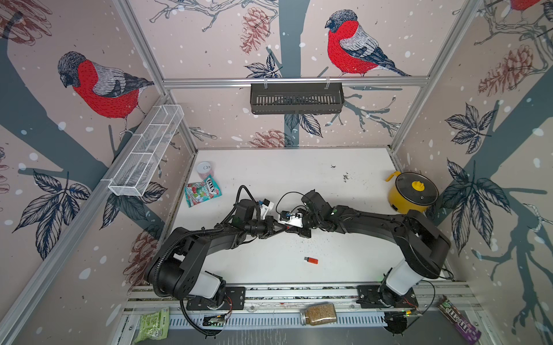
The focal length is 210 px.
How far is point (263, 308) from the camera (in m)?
0.73
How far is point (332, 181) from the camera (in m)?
1.09
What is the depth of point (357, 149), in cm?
125.3
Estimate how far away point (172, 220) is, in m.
1.00
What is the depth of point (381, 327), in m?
0.69
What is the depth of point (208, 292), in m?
0.60
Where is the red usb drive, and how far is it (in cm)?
(308, 259), 83.0 cm
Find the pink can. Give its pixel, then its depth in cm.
(204, 169), 107.1 cm
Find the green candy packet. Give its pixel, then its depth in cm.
(195, 193), 99.4 cm
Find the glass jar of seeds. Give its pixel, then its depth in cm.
(317, 314), 67.4 cm
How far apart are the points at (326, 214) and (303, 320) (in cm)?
34.3
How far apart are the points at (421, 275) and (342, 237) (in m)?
0.42
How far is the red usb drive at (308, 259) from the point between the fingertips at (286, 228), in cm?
15.1
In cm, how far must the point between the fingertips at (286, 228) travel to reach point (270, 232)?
10.5
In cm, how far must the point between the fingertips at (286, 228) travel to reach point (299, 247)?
10.6
